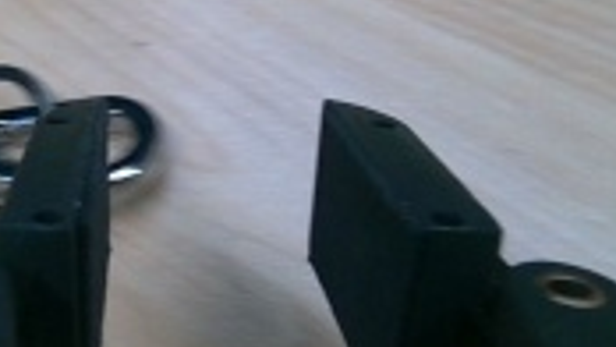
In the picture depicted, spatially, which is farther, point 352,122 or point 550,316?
point 352,122

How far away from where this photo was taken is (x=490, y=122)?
14.3 centimetres

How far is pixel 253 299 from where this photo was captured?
12.7 centimetres

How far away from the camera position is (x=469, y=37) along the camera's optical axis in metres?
0.152

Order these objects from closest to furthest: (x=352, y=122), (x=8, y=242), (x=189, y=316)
(x=8, y=242), (x=352, y=122), (x=189, y=316)

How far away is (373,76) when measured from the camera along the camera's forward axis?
0.485 ft

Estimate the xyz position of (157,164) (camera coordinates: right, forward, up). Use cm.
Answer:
(-2.7, 13.8, 0.2)

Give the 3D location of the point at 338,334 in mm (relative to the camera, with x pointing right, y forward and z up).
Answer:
(4, 124, -25)

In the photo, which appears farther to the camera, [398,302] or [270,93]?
[270,93]

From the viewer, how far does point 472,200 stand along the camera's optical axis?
8.0 cm

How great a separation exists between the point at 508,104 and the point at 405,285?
76mm

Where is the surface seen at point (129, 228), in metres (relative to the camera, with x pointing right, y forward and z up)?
(-0.031, 0.132, -0.010)

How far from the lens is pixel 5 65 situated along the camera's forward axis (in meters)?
0.147

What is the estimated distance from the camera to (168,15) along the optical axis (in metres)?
0.155

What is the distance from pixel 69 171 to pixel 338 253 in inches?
1.33

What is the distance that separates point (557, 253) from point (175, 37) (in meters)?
0.079

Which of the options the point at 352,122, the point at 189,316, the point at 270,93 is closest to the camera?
the point at 352,122

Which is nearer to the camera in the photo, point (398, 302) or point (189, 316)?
point (398, 302)

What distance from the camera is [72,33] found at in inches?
6.02

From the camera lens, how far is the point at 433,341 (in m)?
0.079
